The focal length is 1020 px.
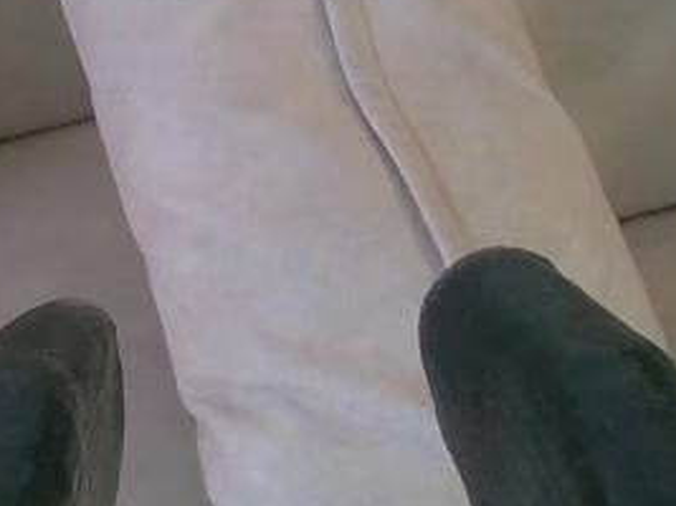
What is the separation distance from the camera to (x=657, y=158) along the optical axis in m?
0.868

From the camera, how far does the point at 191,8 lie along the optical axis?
1.851 ft

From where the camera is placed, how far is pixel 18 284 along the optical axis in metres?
0.809

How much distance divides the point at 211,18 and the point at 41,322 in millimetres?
495

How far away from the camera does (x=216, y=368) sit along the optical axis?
0.531 metres

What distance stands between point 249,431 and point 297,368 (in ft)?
0.133

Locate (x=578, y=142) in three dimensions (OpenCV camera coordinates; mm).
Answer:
(135, -63, 615)

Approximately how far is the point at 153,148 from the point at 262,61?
77mm

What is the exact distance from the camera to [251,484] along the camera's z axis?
0.509m

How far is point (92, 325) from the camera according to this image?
3.64 inches

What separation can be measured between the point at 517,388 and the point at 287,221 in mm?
448

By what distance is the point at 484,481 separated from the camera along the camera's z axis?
91mm

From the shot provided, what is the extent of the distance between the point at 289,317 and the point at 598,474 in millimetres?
449

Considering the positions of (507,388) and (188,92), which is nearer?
(507,388)

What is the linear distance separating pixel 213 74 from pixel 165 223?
8.6cm

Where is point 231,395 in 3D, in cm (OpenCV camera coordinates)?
(-5.5, 7.3, 52.4)

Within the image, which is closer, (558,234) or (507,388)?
(507,388)

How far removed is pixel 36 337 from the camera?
83mm

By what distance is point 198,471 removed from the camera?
25.07 inches

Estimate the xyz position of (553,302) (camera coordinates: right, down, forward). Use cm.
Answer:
(1.8, 0.4, 9.0)
